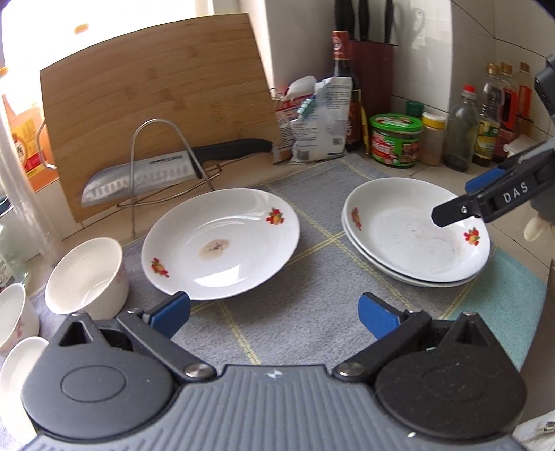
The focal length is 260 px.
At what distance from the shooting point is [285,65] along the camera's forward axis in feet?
1.460

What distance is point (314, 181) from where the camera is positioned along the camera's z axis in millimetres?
410

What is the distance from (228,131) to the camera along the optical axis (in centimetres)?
37.2

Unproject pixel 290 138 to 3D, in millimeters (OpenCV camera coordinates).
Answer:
(29, -172, 458)

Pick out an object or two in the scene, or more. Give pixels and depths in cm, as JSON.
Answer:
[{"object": "single white plate", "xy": [222, 243], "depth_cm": 30.8}, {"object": "bamboo cutting board", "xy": [156, 104], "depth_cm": 31.1}, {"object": "grey mat", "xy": [312, 312], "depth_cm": 23.0}, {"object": "knife", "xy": [146, 173], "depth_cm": 32.4}]

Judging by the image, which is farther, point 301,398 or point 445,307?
point 445,307

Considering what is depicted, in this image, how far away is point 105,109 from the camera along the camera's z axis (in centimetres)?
27.7

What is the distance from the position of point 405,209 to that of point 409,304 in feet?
0.449

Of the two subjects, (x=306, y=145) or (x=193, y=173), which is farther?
(x=306, y=145)

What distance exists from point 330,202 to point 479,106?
17.10 inches

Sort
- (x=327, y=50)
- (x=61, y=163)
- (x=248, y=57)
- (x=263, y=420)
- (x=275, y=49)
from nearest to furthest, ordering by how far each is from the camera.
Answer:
(x=263, y=420), (x=61, y=163), (x=248, y=57), (x=275, y=49), (x=327, y=50)

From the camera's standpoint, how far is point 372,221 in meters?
0.299

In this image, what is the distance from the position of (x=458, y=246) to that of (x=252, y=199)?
268 millimetres

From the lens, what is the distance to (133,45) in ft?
0.863

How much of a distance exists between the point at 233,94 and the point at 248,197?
0.172 m

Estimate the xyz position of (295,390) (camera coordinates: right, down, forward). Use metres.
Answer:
(0.005, 0.038, 0.054)

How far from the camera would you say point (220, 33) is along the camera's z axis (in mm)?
317

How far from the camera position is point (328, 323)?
220 mm
